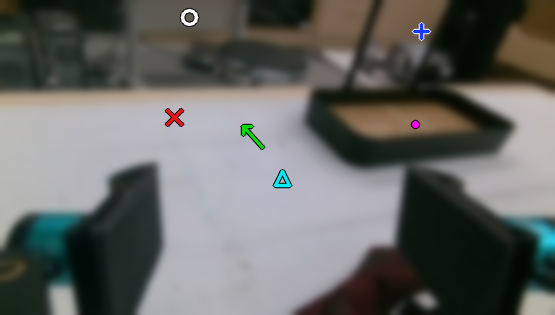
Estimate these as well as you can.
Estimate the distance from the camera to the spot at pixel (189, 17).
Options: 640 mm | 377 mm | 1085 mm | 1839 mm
1839 mm
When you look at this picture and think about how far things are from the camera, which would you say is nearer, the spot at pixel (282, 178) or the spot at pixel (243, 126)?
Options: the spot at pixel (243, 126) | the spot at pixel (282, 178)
the spot at pixel (282, 178)
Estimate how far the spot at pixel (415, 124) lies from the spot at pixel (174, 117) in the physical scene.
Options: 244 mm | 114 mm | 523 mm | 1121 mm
244 mm
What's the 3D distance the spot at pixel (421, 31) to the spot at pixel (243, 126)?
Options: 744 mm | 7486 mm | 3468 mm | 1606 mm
3468 mm
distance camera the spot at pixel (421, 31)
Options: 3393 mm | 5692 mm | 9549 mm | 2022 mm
3393 mm
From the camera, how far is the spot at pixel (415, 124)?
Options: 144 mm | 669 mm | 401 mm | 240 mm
401 mm
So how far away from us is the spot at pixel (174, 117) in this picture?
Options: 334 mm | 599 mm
334 mm
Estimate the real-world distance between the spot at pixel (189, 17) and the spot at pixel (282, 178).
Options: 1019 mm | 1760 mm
1760 mm
